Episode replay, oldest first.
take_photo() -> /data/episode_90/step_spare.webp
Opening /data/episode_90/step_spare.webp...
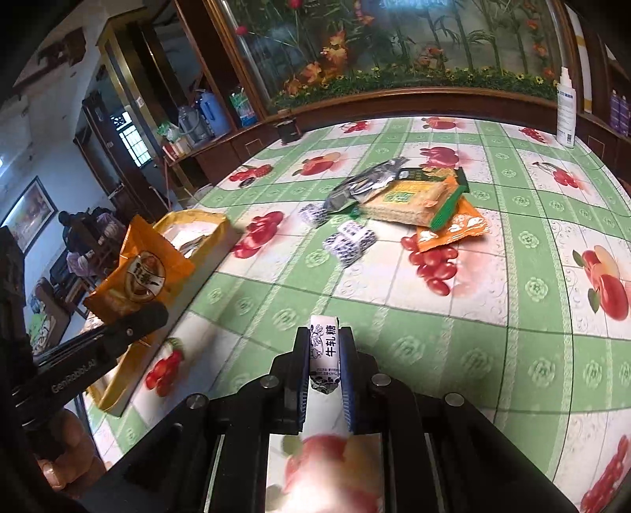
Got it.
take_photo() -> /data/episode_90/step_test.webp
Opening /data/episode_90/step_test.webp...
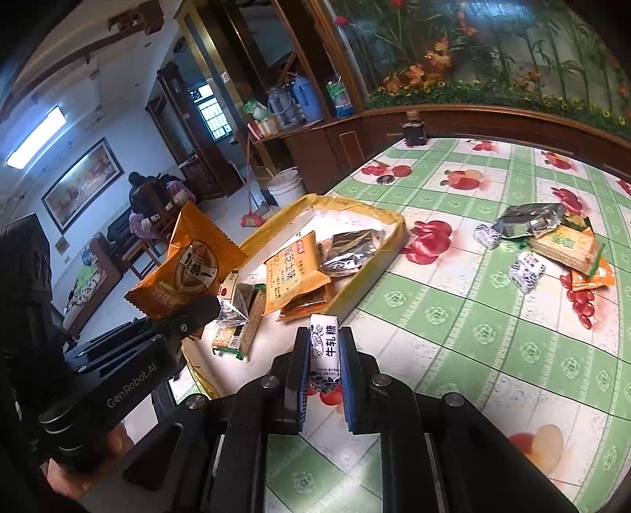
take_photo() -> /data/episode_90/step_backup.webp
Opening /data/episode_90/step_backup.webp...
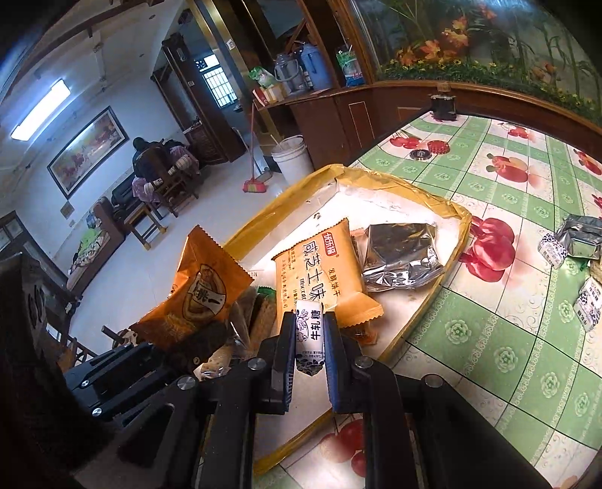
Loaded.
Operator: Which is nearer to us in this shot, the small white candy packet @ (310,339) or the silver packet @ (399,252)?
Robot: the small white candy packet
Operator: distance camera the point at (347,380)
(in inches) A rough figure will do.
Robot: approx. 3 in
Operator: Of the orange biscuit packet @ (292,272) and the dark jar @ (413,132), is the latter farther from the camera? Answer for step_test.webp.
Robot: yes
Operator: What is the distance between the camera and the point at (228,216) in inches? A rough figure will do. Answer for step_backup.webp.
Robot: approx. 81 in
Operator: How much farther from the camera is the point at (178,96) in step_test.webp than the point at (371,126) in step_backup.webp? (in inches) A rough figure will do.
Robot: 46 in
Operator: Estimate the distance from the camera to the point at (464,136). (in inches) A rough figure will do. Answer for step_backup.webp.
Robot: approx. 12 in
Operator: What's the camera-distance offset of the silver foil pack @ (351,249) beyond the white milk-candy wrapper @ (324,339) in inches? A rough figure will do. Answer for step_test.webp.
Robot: approx. 6 in
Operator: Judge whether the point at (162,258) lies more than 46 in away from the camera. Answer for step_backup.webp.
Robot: yes
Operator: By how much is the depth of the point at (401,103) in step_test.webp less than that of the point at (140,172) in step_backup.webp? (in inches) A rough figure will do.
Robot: 48 in
